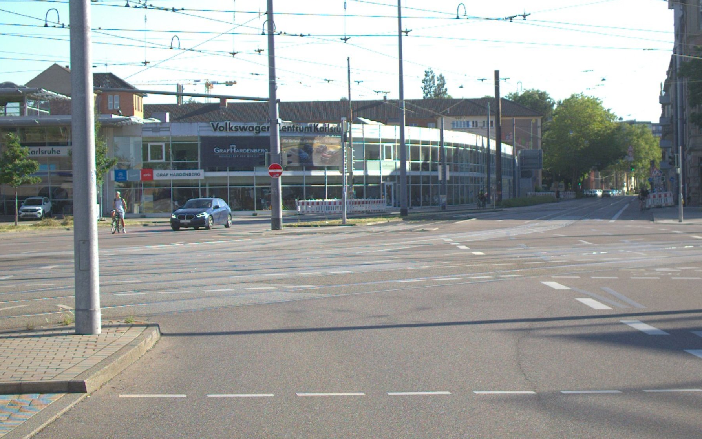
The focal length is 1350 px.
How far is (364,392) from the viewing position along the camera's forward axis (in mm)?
10828

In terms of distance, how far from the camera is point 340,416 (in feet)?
31.4

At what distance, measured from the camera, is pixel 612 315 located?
692 inches

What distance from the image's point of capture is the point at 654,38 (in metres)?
34.7

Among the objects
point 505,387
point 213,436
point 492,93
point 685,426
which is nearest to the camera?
point 213,436

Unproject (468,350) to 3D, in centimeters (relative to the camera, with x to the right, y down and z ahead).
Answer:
(120, 133, 1375)

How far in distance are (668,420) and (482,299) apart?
9.92 meters

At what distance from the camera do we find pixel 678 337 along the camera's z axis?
1522 centimetres

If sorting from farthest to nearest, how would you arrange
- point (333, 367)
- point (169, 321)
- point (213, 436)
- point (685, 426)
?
1. point (169, 321)
2. point (333, 367)
3. point (685, 426)
4. point (213, 436)

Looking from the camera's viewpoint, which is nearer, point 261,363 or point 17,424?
point 17,424

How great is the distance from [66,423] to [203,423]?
3.07 feet

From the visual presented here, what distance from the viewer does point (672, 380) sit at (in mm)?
11713

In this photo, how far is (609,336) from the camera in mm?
15229

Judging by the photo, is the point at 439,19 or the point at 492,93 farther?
the point at 492,93

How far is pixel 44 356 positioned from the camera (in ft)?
39.2

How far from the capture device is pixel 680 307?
1871cm

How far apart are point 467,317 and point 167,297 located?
5.12 m

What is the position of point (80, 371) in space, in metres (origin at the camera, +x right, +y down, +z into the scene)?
(-2.20, 1.22, 10.91)

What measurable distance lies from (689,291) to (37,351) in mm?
12095

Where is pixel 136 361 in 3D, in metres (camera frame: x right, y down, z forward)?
(-1.91, 1.25, 11.92)

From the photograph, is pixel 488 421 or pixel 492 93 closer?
pixel 488 421

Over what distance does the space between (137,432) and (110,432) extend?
223 mm

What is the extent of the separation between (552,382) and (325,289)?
10.0m
